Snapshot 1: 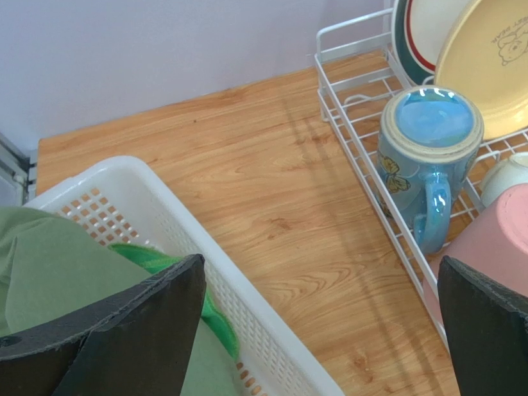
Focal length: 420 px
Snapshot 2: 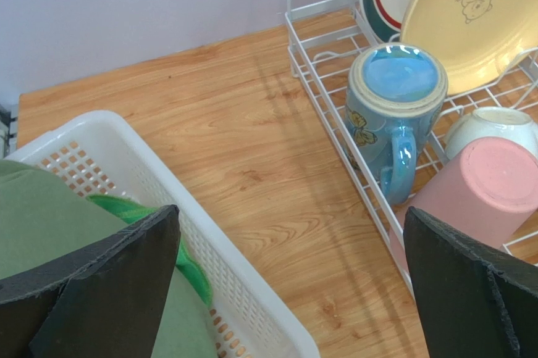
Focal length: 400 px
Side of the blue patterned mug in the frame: right.
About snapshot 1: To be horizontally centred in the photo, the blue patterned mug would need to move left.
